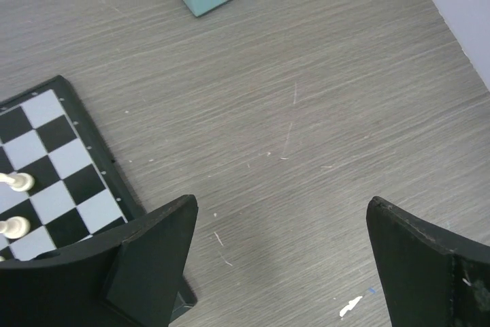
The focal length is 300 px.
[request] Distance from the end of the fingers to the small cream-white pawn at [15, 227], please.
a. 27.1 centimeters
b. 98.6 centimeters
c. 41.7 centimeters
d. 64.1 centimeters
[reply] a
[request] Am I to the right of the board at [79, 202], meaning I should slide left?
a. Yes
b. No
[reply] a
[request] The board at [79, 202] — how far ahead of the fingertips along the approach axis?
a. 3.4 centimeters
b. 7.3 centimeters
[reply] b
